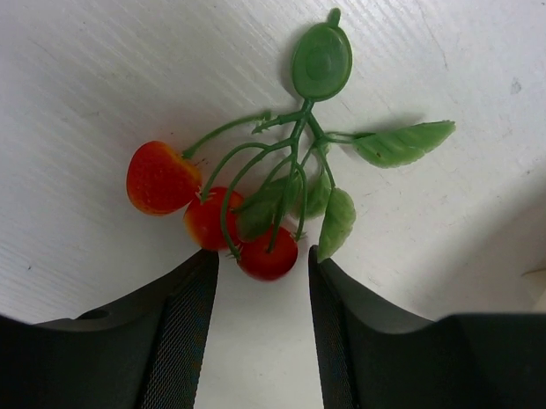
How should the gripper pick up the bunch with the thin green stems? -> Close the fingers gently around one of the round red pieces so the thin stems don't get bent or pulled off.
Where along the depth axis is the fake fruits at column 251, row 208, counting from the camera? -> Around 12.6 centimetres.
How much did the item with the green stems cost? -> Can't tell from the photo
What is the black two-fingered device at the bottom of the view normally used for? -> Gripping and picking up objects
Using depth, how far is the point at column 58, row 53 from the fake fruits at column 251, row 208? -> Around 7.7 centimetres.
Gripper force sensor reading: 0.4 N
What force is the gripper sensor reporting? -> 0.4 N
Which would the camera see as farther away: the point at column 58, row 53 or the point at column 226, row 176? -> The point at column 226, row 176.
